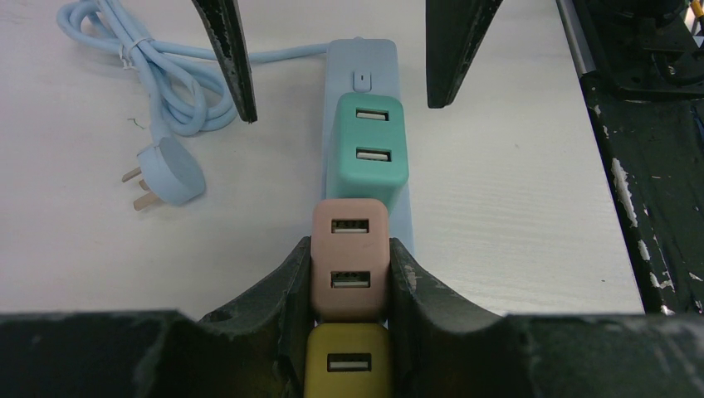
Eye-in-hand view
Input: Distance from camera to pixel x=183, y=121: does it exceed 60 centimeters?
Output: Nope.
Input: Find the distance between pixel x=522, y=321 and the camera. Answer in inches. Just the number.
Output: 1.4
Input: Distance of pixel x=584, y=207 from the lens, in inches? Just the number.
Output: 8.2
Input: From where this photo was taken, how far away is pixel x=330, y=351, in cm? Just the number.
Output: 10.2
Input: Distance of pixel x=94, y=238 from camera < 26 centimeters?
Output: Yep.
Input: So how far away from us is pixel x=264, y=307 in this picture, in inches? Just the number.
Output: 3.1
